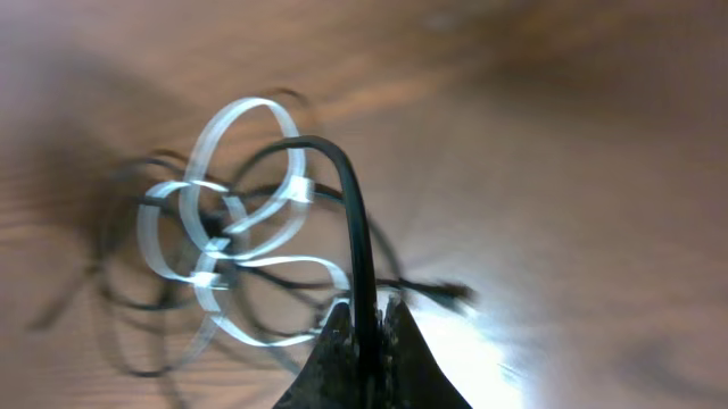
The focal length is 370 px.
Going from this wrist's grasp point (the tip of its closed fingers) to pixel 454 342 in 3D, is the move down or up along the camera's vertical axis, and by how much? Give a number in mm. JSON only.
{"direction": "down", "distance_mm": 61}

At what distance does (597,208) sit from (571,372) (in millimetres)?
104

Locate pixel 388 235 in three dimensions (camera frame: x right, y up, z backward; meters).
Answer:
(0.020, -0.023, -0.260)

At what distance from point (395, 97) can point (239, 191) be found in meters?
0.141

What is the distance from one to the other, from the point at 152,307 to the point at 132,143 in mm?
146

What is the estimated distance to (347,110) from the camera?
0.264 m

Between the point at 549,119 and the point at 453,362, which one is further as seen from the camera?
the point at 453,362

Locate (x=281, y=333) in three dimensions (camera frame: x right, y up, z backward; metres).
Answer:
(-0.062, -0.103, -0.289)

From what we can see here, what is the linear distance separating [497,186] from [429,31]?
0.113 meters

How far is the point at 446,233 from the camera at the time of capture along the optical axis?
0.815 ft

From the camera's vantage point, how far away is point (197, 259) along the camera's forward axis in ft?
1.011

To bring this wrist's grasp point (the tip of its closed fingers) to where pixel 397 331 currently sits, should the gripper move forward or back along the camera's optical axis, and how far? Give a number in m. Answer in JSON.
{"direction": "back", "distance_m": 0.021}

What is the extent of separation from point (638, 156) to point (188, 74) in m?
0.326

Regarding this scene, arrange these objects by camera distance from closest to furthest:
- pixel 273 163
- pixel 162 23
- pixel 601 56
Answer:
pixel 601 56
pixel 273 163
pixel 162 23

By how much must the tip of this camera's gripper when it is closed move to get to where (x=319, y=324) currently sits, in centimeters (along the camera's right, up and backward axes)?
(-3.1, -5.7, -18.5)

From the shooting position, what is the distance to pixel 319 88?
0.269m

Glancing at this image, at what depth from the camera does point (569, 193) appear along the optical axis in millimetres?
226

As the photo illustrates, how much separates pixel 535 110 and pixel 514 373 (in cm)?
17.0

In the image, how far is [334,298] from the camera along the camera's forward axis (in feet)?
0.900

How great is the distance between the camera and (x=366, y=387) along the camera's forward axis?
62mm

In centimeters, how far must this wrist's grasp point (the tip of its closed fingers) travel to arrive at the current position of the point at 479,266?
16.8

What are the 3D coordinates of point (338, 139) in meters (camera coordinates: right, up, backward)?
(-0.016, 0.046, -0.267)

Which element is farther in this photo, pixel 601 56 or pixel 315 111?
pixel 315 111

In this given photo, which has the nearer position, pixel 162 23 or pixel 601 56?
pixel 601 56

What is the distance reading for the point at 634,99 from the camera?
0.213 m

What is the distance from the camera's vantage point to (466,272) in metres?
0.246

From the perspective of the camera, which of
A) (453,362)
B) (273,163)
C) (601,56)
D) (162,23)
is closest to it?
(601,56)
